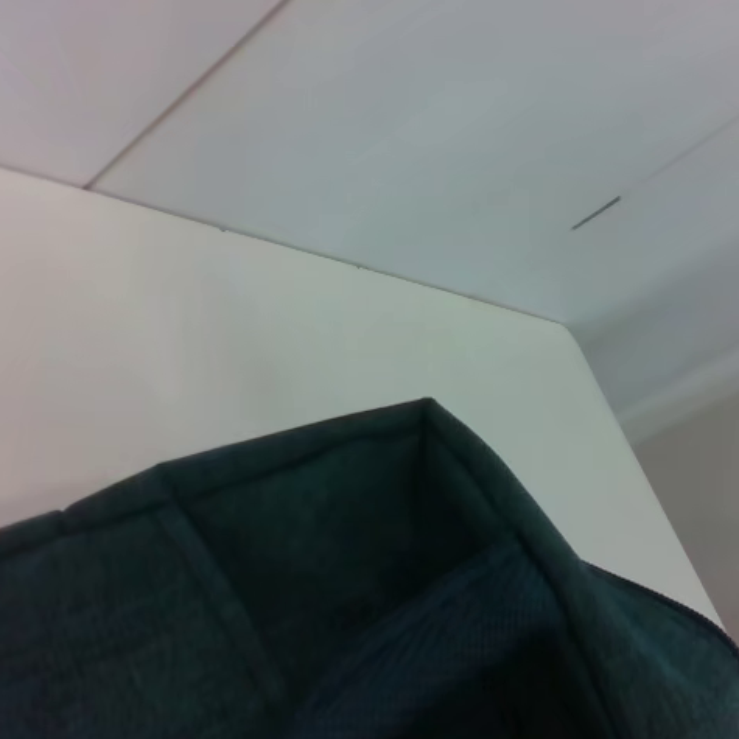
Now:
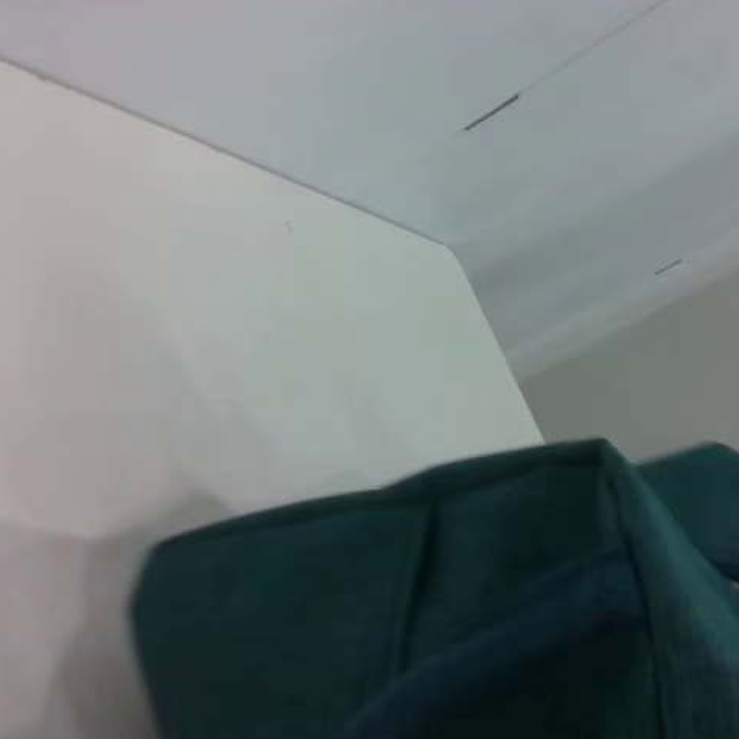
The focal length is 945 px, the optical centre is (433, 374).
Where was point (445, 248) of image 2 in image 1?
[560, 325]
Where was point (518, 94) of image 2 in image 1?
[620, 196]
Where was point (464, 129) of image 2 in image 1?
[569, 229]
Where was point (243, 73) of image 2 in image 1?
[378, 208]
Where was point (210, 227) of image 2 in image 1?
[354, 334]
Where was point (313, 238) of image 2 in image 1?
[439, 332]
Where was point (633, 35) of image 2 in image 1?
[720, 140]
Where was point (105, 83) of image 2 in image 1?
[270, 227]
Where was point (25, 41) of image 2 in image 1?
[212, 205]
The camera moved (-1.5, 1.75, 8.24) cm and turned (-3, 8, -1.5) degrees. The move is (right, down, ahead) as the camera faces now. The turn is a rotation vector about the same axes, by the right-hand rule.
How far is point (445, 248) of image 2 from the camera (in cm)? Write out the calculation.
Match in image 1: (560, 325)
Lens distortion: small
With the camera's turn undone = (560, 325) rotated by (3, -8, 1.5) degrees = (429, 277)
Shift in y = 277 - 248 = 29 px
Pixels from centre = 277 - 374 = -97 px
Depth = (focal length * move down - pixels from centre * move ahead) / shift = (945 * 1.75 - (-97) * 8.24) / 29 = (1653.75 - (-799.28)) / 29 = 2453.03 / 29 = 84.6 cm
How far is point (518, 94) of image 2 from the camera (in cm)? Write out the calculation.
Match in image 1: (620, 196)
Lens distortion: small
With the camera's turn undone = (620, 196) rotated by (3, -8, 1.5) degrees = (492, 151)
Shift in y = 151 - 94 = 57 px
Pixels from centre = 151 - 374 = -223 px
Depth = (focal length * move down - pixels from centre * move ahead) / shift = (945 * 1.75 - (-223) * 8.24) / 57 = (1653.75 - (-1837.52)) / 57 = 3491.27 / 57 = 61.3 cm
